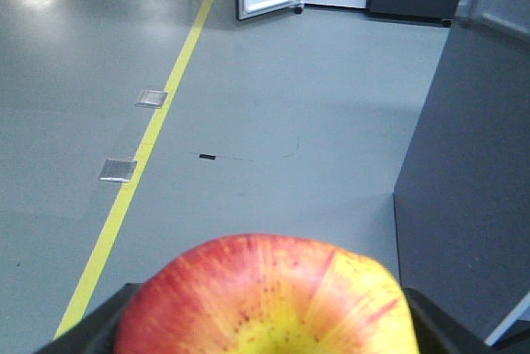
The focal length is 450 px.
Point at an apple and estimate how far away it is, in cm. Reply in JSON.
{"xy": [262, 336], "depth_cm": 9.2}
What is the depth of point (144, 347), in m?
0.090
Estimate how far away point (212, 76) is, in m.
2.142
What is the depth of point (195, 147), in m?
1.824
